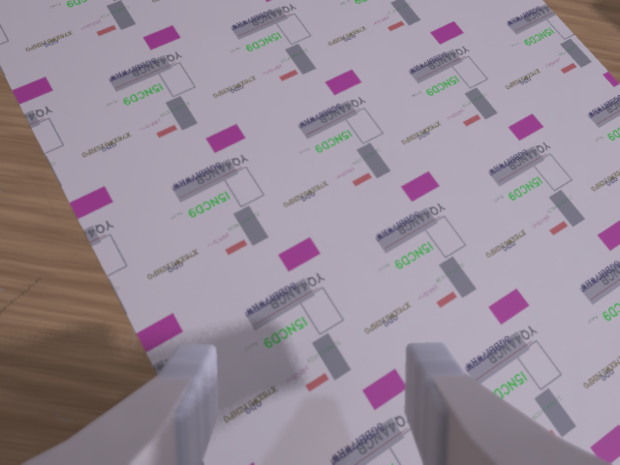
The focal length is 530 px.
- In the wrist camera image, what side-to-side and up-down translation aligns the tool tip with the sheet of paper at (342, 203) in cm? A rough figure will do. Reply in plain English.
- Adjust 1 cm right and 4 cm up.
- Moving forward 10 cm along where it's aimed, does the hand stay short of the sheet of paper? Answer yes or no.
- no
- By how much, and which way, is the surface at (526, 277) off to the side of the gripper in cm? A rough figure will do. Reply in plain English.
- Should be 7 cm right.
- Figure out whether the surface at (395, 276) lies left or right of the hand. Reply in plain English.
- Right, judging by the image.
